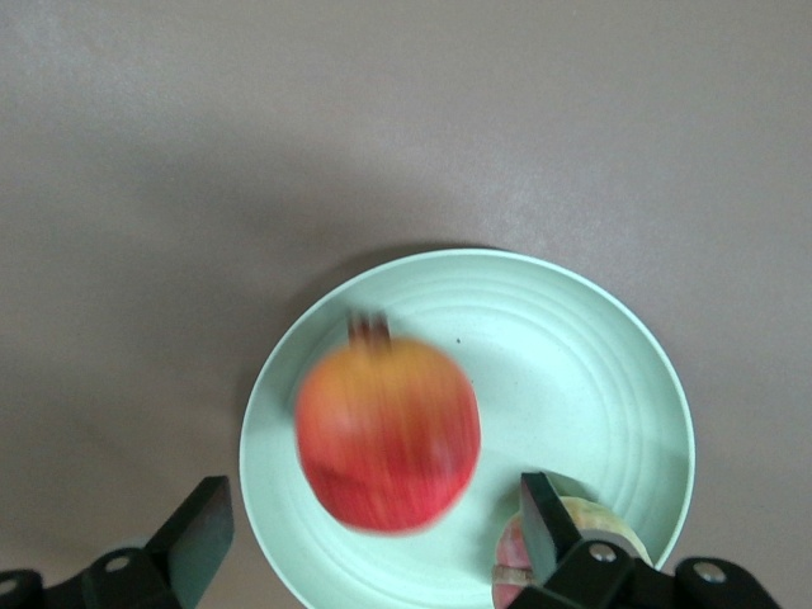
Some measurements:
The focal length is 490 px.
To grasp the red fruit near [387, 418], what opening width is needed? 2.9 inches
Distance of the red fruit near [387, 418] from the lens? 6.7 inches
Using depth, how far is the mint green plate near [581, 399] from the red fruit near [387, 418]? 4.8 inches
